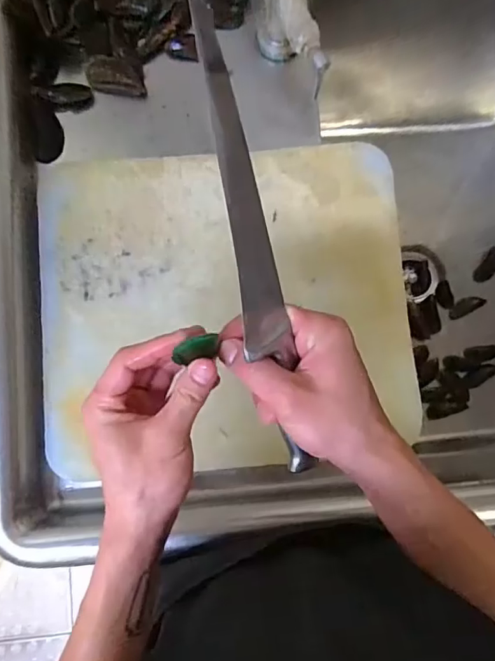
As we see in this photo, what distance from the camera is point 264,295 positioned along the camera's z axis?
1.021 feet

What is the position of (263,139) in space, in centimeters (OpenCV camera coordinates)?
(1.9, -22.7, 59.2)

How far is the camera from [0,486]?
1.536 feet

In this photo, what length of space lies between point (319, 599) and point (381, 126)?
0.899 metres

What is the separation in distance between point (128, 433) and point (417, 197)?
839mm

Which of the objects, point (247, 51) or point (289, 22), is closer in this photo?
point (289, 22)

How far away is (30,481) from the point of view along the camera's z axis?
19.24 inches

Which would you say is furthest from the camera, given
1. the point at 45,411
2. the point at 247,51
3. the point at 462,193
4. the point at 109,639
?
the point at 462,193

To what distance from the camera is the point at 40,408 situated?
0.511 meters

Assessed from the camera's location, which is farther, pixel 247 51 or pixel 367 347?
pixel 247 51

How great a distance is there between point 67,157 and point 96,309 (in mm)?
191

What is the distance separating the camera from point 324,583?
1.070ft

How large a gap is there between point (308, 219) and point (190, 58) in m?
0.255

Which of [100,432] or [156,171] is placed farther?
[156,171]

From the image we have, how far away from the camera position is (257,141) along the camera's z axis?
592 millimetres

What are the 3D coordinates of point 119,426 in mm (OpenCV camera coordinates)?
(-86, 65, 333)

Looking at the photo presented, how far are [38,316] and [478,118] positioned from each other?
896 millimetres

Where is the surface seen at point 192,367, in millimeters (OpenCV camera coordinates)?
(-36, 24, 324)

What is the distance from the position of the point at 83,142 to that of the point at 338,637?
0.560 meters

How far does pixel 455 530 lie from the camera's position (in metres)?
0.319

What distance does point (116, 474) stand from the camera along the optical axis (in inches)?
12.67

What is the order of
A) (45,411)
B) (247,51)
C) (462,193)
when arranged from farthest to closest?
(462,193) → (247,51) → (45,411)

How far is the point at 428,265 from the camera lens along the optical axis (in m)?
0.924
